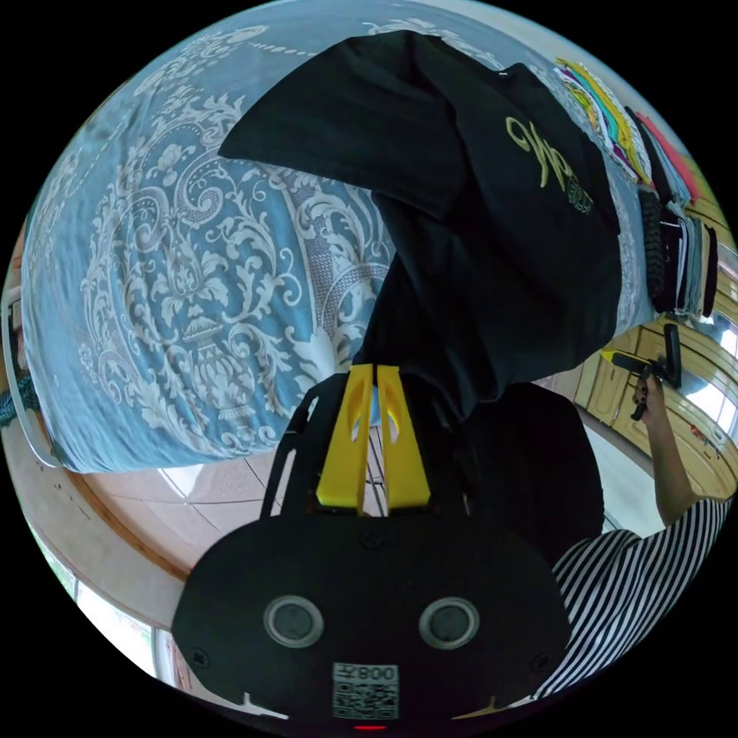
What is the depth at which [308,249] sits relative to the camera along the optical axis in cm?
17.9

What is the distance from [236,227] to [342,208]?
106mm

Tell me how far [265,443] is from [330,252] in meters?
0.23

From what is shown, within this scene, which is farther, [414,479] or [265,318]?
[265,318]

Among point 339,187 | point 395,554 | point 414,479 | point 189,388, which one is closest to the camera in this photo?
point 395,554

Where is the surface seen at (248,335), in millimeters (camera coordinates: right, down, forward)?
(-125, -41, 196)

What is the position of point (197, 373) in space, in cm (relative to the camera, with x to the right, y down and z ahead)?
(-19.8, -0.2, 19.7)

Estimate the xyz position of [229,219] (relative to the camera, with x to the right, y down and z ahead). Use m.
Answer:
(-0.140, -0.153, 0.150)

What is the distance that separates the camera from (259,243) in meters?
0.17

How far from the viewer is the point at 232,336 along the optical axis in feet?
0.63

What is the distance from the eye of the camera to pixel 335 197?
16.4cm

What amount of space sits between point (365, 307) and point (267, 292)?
0.324ft

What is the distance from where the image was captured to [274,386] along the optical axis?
0.721ft

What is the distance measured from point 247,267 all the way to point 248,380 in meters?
0.12

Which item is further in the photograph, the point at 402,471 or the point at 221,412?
the point at 221,412

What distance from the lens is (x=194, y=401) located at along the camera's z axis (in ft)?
0.68

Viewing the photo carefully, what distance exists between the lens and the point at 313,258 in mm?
183

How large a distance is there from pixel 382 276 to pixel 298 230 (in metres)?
0.09

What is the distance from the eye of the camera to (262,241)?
167mm

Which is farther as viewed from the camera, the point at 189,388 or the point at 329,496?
the point at 189,388

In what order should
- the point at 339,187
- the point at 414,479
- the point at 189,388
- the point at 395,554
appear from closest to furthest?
1. the point at 395,554
2. the point at 414,479
3. the point at 339,187
4. the point at 189,388

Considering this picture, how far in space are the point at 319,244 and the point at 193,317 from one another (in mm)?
151

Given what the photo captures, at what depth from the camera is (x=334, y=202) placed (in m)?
0.17
